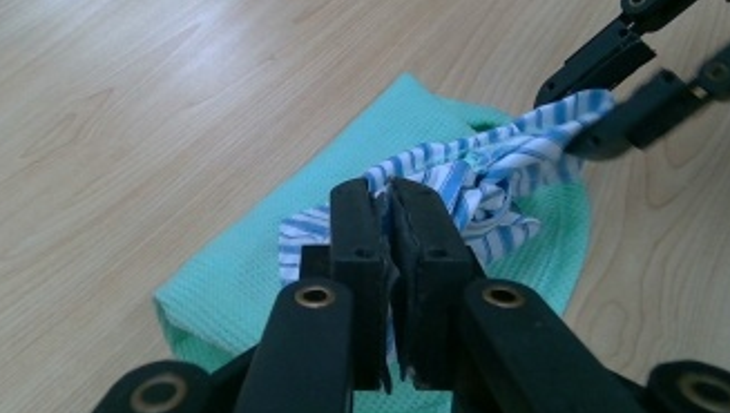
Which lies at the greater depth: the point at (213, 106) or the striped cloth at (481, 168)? point at (213, 106)
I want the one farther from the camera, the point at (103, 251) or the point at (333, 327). point at (103, 251)
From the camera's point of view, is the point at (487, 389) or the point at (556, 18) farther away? point at (556, 18)
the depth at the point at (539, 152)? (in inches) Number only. 6.6
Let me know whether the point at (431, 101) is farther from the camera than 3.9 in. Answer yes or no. yes
